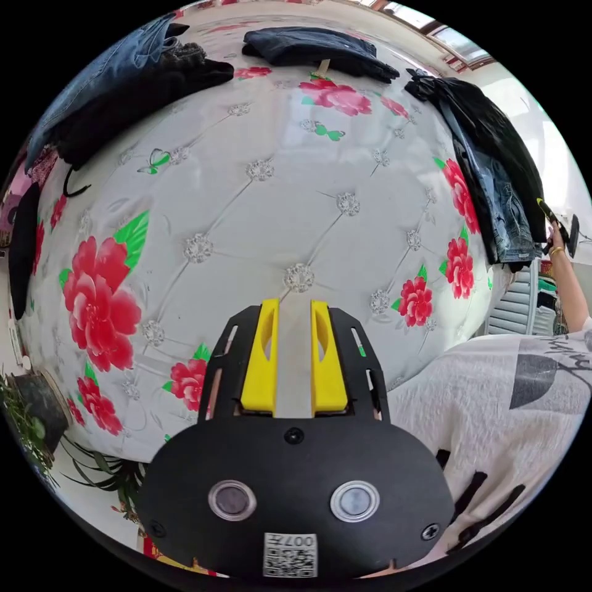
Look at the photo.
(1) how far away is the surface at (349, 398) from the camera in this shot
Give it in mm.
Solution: In this image, the depth of the surface at (349, 398) is roughly 63 mm.
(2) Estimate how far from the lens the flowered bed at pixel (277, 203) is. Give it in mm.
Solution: From the lens, the flowered bed at pixel (277, 203) is about 172 mm away.
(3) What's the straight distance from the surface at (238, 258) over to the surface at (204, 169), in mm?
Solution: The distance of the surface at (238, 258) from the surface at (204, 169) is about 122 mm.
